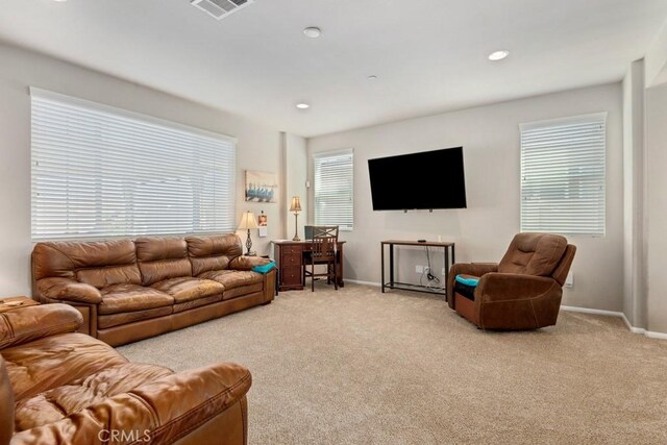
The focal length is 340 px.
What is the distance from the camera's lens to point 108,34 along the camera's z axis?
2916 mm

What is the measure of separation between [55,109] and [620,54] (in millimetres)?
5566

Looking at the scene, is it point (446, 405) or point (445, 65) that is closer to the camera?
point (446, 405)

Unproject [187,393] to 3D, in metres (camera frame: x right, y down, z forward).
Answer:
(-0.45, 0.53, 1.07)

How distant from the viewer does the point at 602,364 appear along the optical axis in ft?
8.73

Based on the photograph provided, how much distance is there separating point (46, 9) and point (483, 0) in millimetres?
3223

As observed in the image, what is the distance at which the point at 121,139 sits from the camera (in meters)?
3.99

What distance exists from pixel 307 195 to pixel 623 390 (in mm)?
5203

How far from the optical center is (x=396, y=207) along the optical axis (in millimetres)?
5305

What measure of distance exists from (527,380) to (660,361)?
1.26 m

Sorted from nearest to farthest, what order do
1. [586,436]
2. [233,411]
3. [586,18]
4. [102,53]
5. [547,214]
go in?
[233,411], [586,436], [586,18], [102,53], [547,214]

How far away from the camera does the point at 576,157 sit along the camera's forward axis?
4156 millimetres

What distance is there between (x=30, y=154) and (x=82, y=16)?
1.48 m

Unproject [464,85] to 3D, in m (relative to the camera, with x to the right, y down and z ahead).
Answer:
(1.53, -1.60, 4.04)

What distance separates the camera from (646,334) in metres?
3.30

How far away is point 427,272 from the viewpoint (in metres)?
5.24

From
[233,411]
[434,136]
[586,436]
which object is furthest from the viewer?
[434,136]

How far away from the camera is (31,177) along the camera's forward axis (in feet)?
10.8

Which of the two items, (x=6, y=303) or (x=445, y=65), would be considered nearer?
(x=6, y=303)

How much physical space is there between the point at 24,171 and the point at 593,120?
6067 mm

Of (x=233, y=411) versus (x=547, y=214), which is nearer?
(x=233, y=411)

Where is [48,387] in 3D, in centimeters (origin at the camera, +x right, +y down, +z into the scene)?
(-129, 74, 155)

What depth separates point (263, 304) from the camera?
4.48 metres
